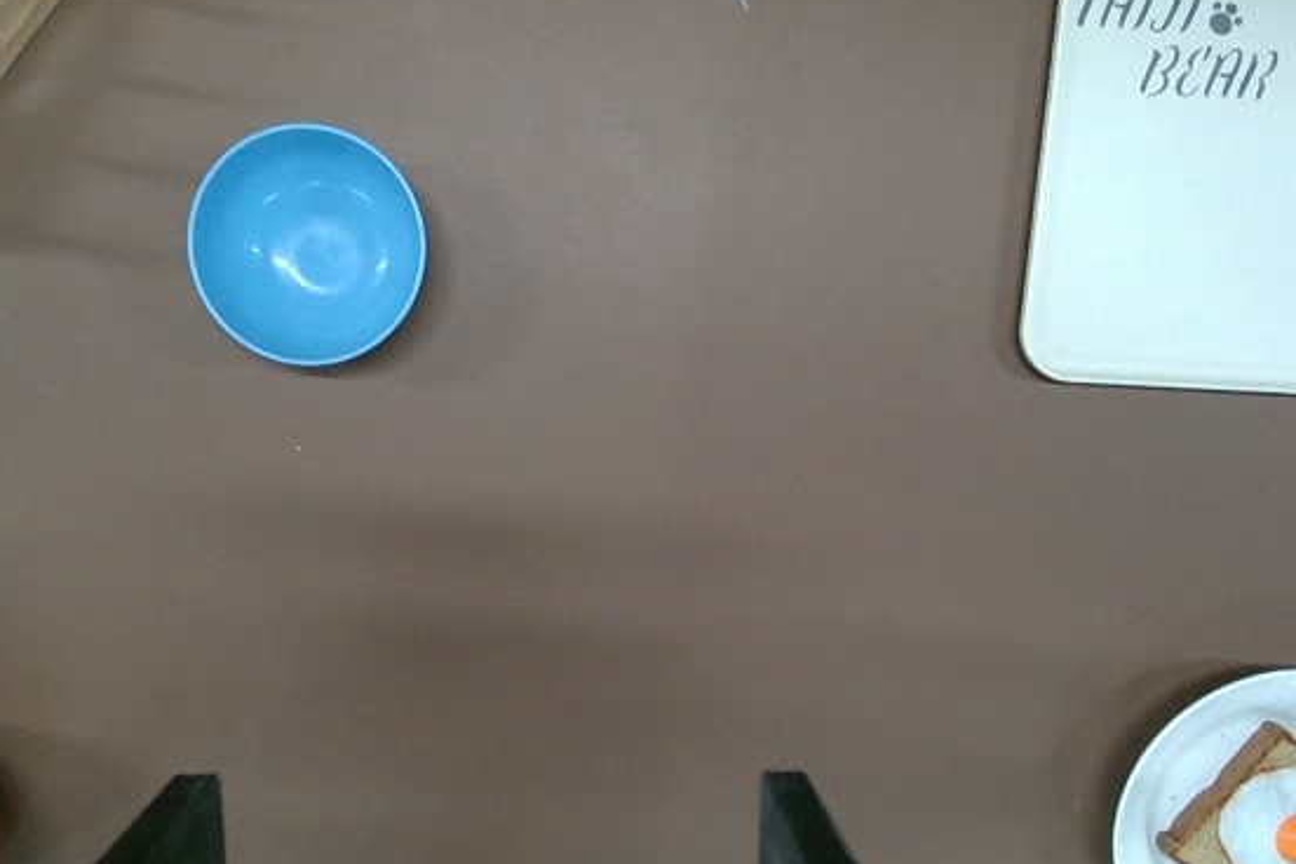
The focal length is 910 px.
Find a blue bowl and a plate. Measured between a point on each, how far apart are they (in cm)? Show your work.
Blue bowl: pixel (306, 226), depth ≈ 54.7 cm
Plate: pixel (1163, 231), depth ≈ 56.2 cm
Gap across the image ≈ 52.9 cm
Depth gap = 56.2 − 54.7 = 1.5 cm
Straight-line distance = √(gap across the image² + depth gap²) = √(52.9² + 1.5²) = 52.9 cm
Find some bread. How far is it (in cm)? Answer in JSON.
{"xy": [1189, 841], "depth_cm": 58.4}
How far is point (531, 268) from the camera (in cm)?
56.4
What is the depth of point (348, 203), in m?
0.54
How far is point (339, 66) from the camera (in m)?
0.55
